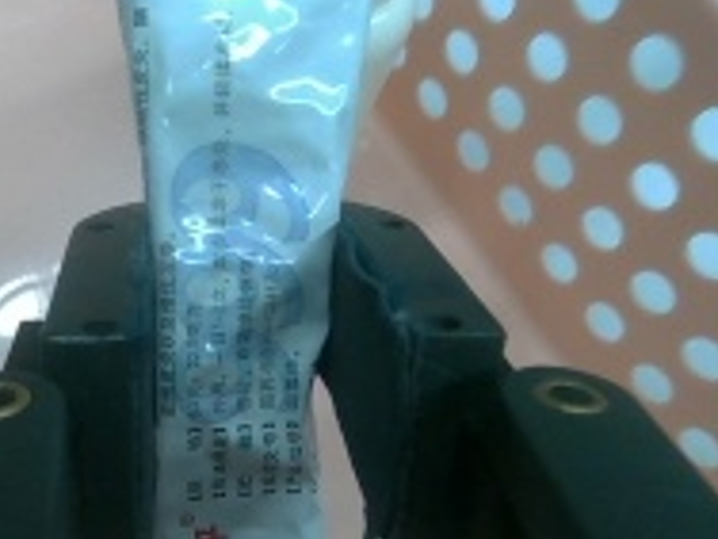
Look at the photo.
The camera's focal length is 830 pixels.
The camera is separated from the surface at column 502, row 86 by 17.3cm.
The range from the camera to the white tube @ column 238, row 254 is 8.9cm.
The additional distance from the camera to the surface at column 475, row 93, beyond the surface at column 460, row 472, is 9.7cm.
